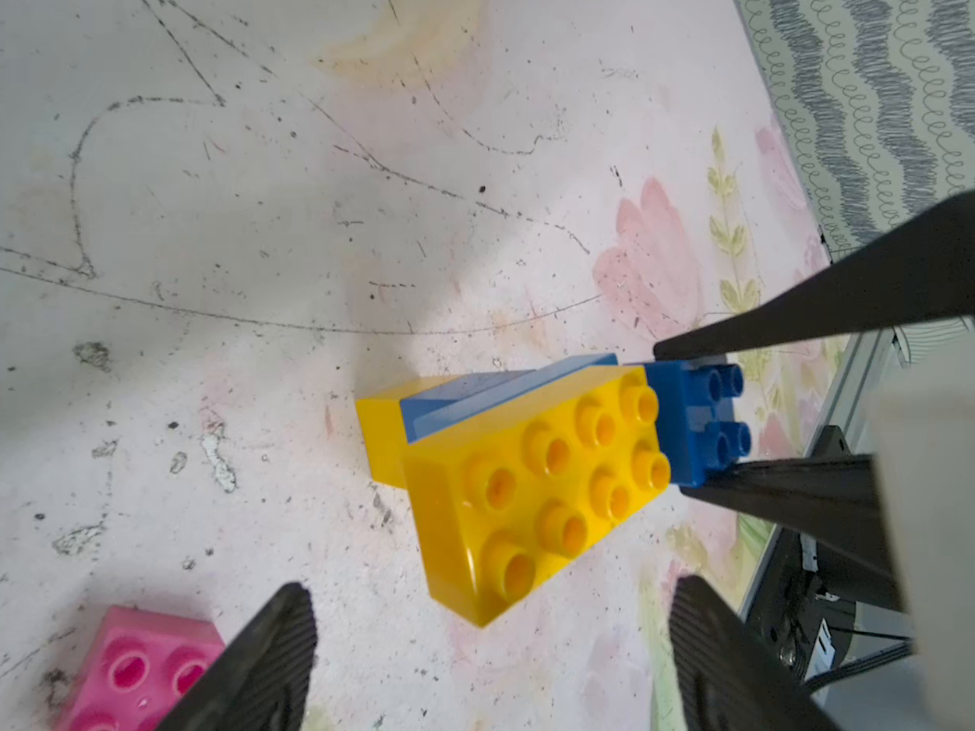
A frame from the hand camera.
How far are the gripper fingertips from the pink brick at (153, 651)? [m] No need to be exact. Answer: 0.11 m
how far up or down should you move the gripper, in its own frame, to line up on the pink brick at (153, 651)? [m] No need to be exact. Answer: 0.06 m down
